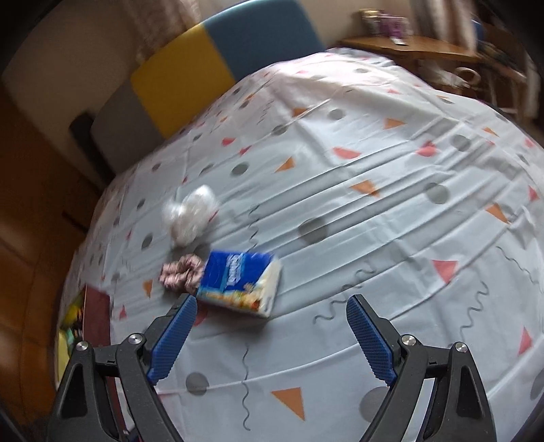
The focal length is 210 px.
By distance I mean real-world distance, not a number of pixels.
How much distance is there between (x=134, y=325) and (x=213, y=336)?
0.477ft

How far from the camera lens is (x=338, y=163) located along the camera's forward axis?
231mm

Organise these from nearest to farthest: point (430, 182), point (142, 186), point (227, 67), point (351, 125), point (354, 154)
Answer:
point (430, 182) → point (354, 154) → point (351, 125) → point (142, 186) → point (227, 67)

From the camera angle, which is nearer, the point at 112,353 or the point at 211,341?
the point at 112,353

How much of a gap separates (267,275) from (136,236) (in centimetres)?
31.1

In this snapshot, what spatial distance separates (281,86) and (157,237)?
1.233ft

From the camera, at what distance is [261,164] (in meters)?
0.290

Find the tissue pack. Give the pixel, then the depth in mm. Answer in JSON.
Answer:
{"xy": [239, 284], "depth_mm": 174}

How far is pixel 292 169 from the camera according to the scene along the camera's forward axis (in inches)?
10.10

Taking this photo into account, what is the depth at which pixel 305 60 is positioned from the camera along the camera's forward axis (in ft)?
1.331

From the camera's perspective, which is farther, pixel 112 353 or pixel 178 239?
pixel 178 239

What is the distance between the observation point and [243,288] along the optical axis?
0.171 metres

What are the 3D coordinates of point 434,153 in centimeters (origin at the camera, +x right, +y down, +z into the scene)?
(19.9, -10.2, 18.0)

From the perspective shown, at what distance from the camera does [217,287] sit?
18.2 centimetres

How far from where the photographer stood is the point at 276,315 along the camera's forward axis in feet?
0.568

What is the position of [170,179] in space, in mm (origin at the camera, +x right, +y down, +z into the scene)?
(-228, -131, 424)

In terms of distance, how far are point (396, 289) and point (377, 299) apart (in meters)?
0.018

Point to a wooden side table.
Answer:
[408, 51]

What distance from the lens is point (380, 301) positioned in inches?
5.65
